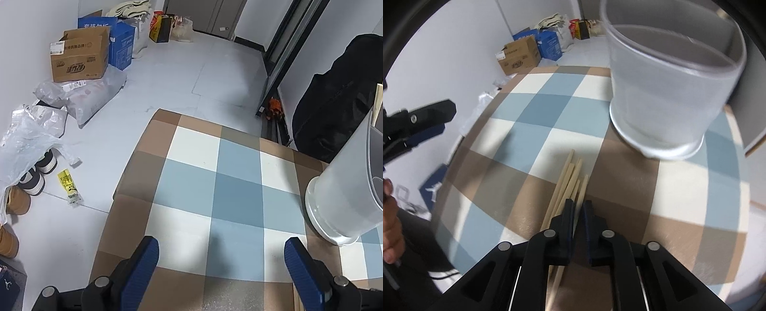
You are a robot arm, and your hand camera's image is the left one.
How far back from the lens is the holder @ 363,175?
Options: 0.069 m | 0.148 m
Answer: 0.148 m
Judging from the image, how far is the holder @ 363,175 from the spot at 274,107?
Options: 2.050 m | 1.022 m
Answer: 1.022 m
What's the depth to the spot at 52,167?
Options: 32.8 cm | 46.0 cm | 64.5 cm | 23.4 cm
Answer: 64.5 cm
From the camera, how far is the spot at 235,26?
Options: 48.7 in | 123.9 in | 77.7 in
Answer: 77.7 in
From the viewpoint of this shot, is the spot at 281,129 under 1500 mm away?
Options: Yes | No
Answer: Yes
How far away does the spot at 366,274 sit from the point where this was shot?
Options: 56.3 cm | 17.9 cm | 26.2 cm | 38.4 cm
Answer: 17.9 cm
